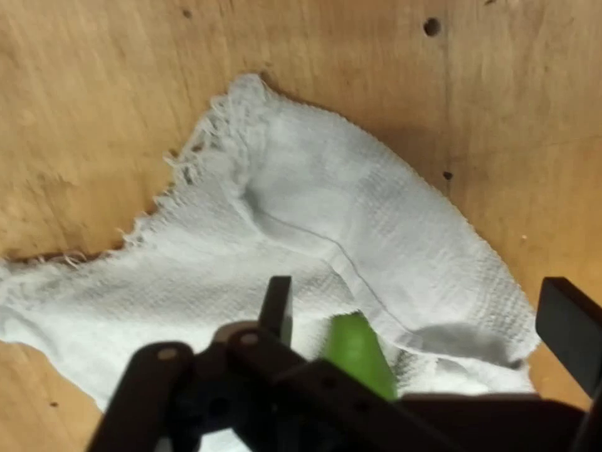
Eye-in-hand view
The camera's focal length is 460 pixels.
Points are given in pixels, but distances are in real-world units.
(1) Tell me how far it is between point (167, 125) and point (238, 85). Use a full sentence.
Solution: The real-world distance between point (167, 125) and point (238, 85) is approximately 0.051 m.
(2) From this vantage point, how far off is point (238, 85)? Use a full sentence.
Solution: The camera is separated from point (238, 85) by 0.249 m.
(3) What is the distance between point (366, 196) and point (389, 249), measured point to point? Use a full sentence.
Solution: The estimated distance from point (389, 249) to point (366, 196) is 0.035 m.
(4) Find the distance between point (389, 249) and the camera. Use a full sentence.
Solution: The distance from the camera to point (389, 249) is 0.273 m.
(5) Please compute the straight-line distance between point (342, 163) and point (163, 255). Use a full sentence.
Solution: A string stretched from point (342, 163) to point (163, 255) would measure 0.130 m.
